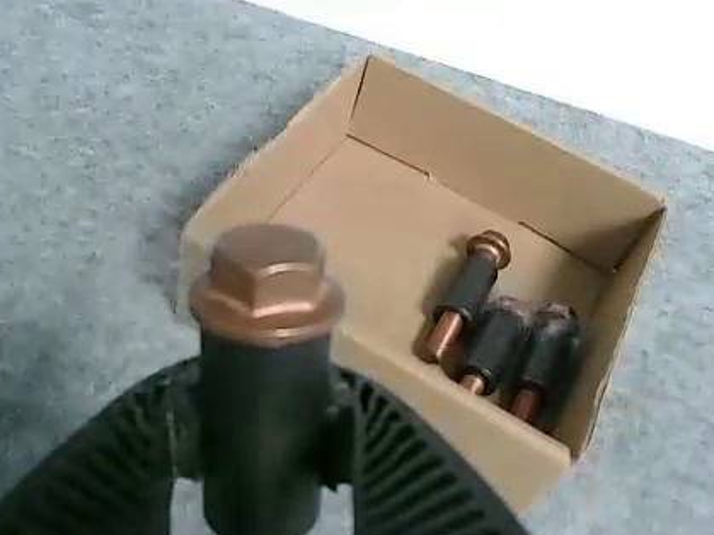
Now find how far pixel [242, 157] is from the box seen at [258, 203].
My estimate is 0.06 m.
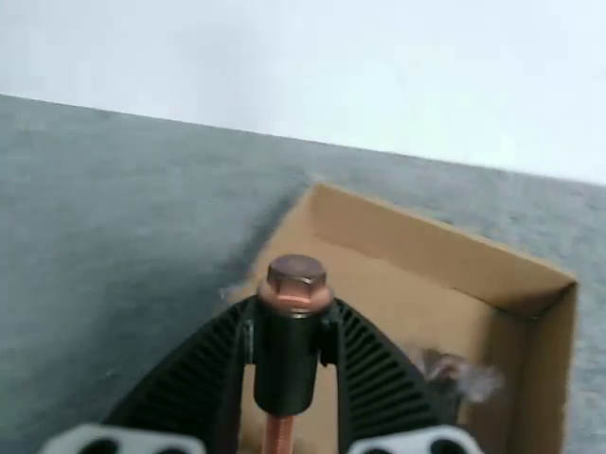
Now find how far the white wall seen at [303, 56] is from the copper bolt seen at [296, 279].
My estimate is 0.24 m.
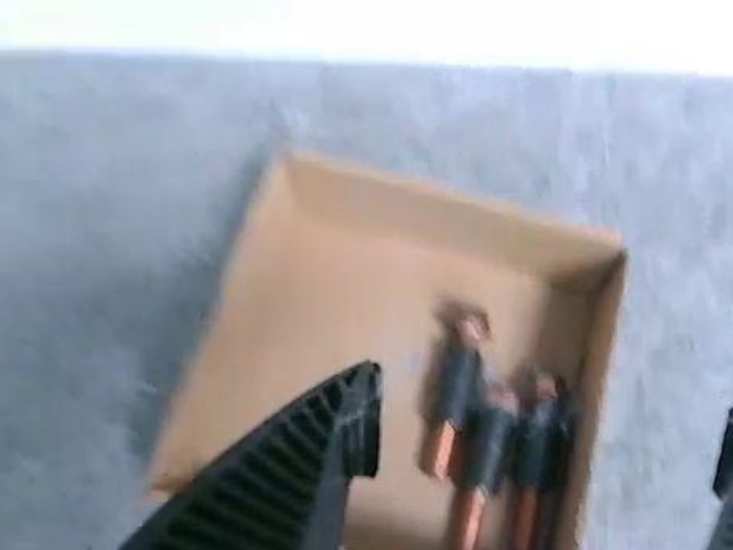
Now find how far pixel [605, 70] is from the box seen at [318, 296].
My estimate is 0.20 m.
